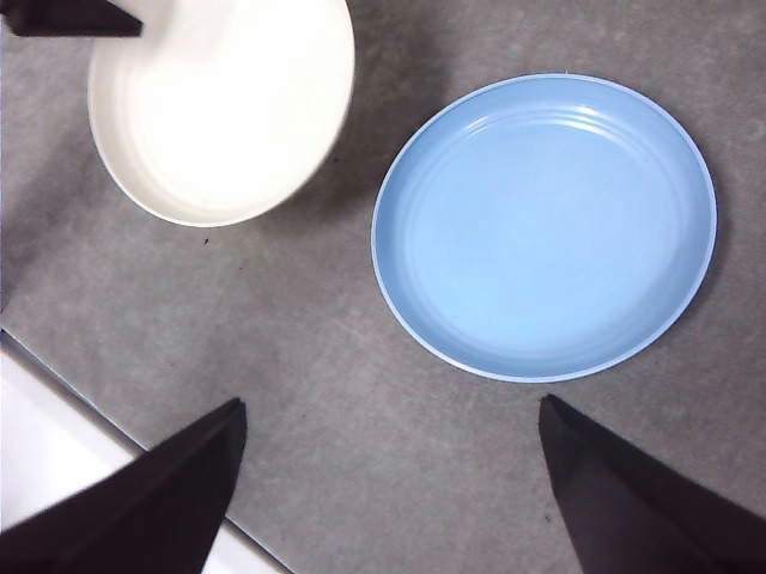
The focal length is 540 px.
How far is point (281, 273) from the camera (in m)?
0.40
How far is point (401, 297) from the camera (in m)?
0.35
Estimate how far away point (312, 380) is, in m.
0.36
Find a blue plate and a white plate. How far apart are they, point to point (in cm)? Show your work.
Blue plate: pixel (543, 220), depth ≈ 34.5 cm
White plate: pixel (219, 108), depth ≈ 38.5 cm
Difference in the image plane ≈ 23.5 cm
Depth difference = 38.5 - 34.5 = 4.0 cm
Straight-line distance = √(difference in the image plane² + depth difference²) = √(23.5² + 4.0²) = 23.8 cm
